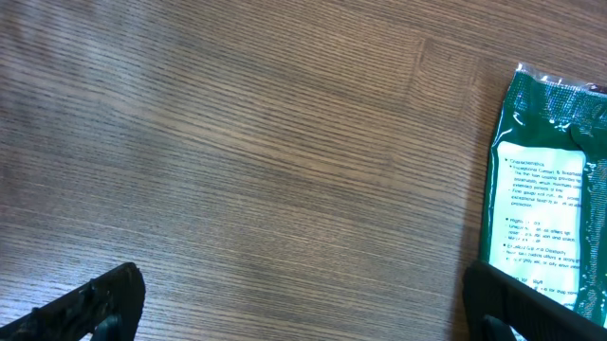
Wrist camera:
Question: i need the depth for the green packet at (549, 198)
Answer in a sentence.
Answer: The estimated depth of the green packet at (549, 198) from the camera is 7.0 inches.

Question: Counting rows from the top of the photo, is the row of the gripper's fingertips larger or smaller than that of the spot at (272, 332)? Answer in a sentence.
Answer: The row number is smaller for the gripper's fingertips.

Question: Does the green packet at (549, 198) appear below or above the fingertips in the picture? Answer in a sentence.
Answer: In the picture, the green packet at (549, 198) is above the fingertips.

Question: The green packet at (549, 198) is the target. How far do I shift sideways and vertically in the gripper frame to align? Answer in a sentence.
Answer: Aligning the claw with the green packet at (549, 198) in the end effector's frame takes 5.7 inches to the right and 0.8 inches down.

